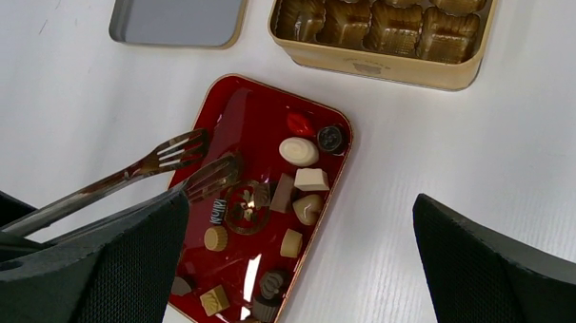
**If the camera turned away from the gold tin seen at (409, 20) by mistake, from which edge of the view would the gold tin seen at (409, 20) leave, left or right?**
right

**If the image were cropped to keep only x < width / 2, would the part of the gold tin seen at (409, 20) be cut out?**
yes

